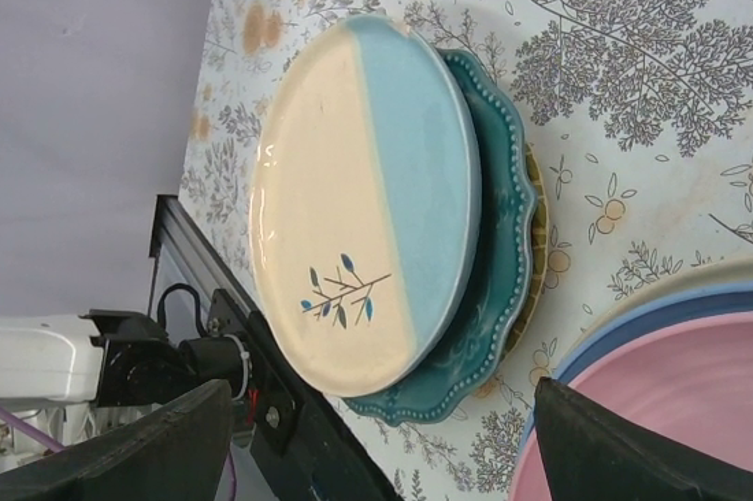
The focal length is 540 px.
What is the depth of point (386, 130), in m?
0.27
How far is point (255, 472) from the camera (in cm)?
54.7
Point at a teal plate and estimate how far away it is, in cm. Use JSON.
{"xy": [462, 363], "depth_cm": 25.7}
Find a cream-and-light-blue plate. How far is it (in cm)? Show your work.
Position in the image: (367, 193)
Edge pixels: (346, 396), (384, 18)
Size in the image = sqrt((384 - 346)^2 + (396 - 18)^2) = 380 px
Actual size ≈ 19.7 cm
Distance = focal length * actual size / size in the image = 540 * 19.7 / 380 = 28.0 cm
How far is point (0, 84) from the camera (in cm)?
54.4
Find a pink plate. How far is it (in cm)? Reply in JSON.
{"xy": [730, 385], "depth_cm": 18.0}
